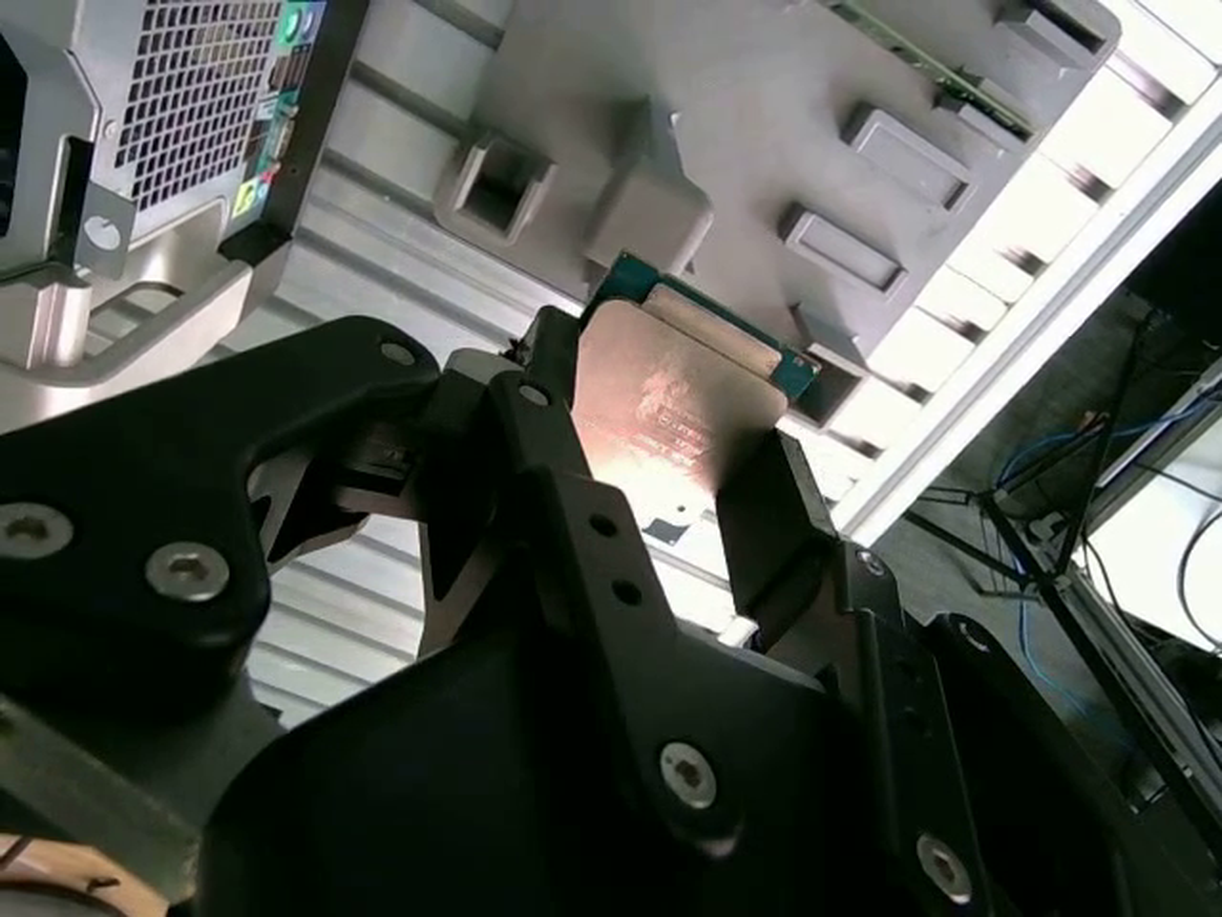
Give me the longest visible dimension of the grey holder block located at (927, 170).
I'd say 6.0cm.
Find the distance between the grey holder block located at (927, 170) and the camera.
About 31.8cm from the camera.
